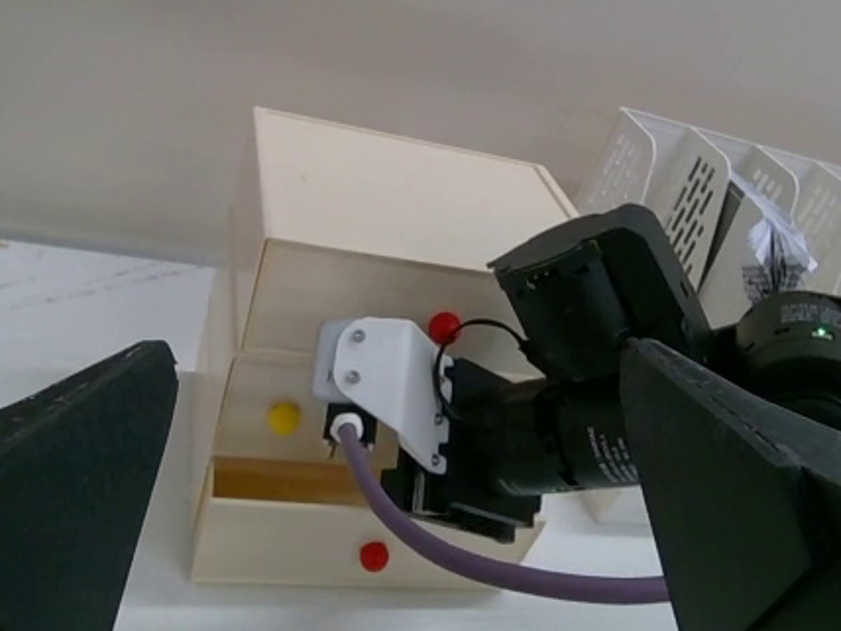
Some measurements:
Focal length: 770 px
How far to the side of the end effector does the yellow cap lie?
76 millimeters left
Forward gap along the approach axis between gripper tips and the yellow cap?
139 millimeters
